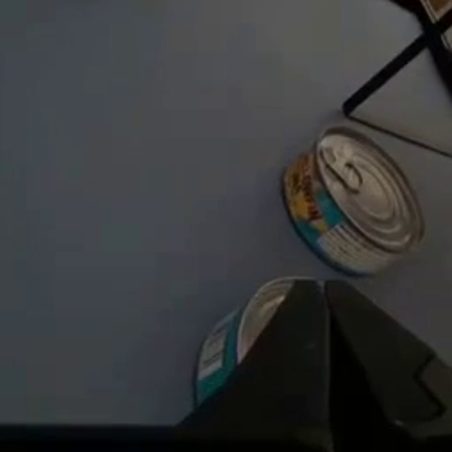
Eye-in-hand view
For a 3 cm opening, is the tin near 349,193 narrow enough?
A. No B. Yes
A. No
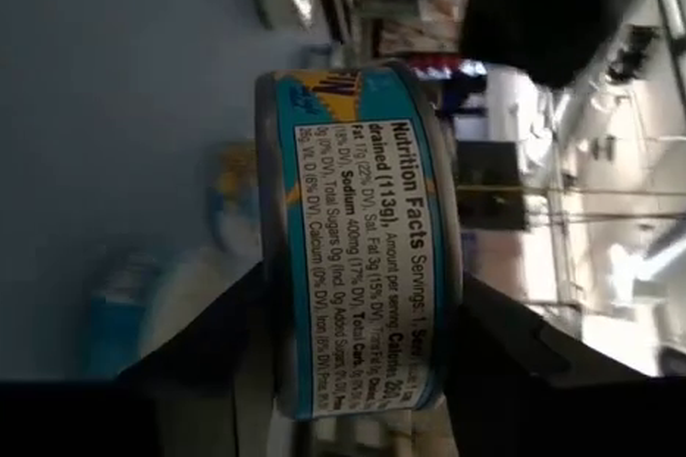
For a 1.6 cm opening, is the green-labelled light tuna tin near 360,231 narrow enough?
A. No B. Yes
A. No
